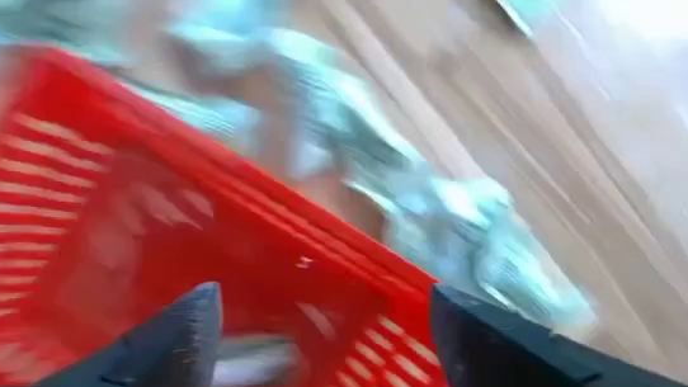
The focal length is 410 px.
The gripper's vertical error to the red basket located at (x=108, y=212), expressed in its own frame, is 0.004m up.
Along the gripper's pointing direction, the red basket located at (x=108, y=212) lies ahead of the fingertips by 0.059m.
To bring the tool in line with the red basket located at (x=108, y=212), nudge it left.
